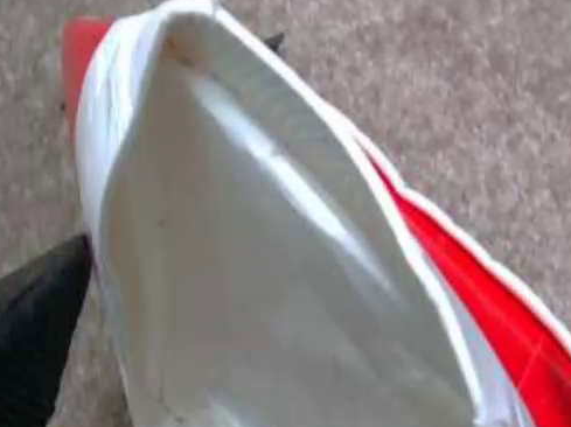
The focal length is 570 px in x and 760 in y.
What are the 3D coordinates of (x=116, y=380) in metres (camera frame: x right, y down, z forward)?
(-0.046, 0.034, 0.153)

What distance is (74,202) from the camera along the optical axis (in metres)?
0.170

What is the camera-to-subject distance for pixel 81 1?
194 millimetres

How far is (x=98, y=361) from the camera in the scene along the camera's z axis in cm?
15.5

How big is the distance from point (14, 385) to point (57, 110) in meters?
0.105

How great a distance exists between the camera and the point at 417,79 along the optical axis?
0.625ft

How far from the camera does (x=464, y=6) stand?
0.202 meters

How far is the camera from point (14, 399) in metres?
0.089

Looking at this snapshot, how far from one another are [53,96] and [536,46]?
162 millimetres

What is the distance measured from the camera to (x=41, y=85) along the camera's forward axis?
0.183 meters

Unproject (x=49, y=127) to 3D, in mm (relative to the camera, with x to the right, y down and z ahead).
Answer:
(-73, -20, 178)

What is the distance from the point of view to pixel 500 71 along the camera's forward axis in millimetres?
193

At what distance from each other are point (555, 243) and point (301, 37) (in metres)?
0.095

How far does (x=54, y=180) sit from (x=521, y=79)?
15.3cm

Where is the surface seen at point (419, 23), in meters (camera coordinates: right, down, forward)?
(0.046, -0.049, 0.198)

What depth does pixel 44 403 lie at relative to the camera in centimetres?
9.9
